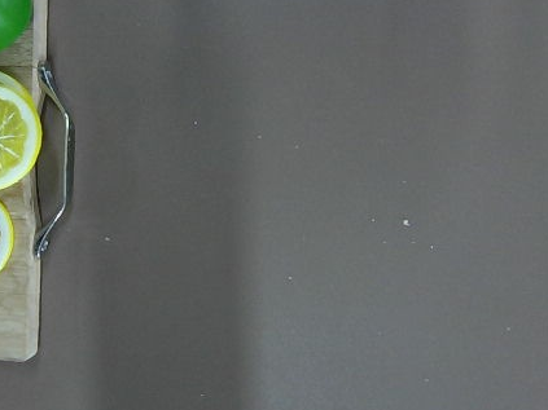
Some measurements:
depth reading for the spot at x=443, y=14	34.0 cm
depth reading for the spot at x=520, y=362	35.5 cm
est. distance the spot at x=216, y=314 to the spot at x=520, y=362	17.6 cm
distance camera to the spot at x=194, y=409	36.7 cm
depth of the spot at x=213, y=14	34.7 cm
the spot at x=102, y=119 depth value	35.5 cm
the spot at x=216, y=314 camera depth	36.2 cm
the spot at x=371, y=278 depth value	35.5 cm
